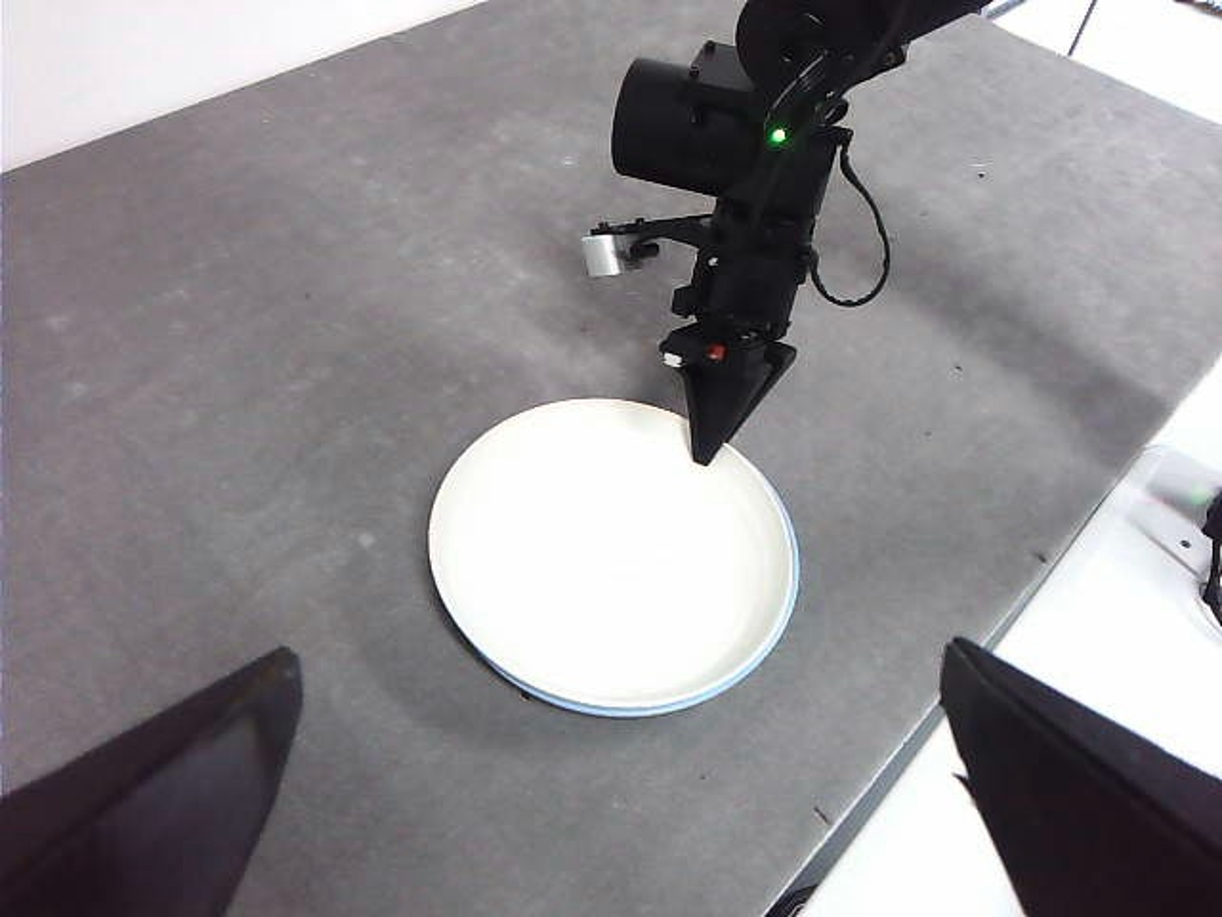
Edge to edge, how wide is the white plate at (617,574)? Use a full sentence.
In reality, the white plate at (617,574) is 20.9 centimeters wide.
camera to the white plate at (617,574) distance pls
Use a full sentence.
The estimated depth of the white plate at (617,574) from the camera is 48.7 centimeters.
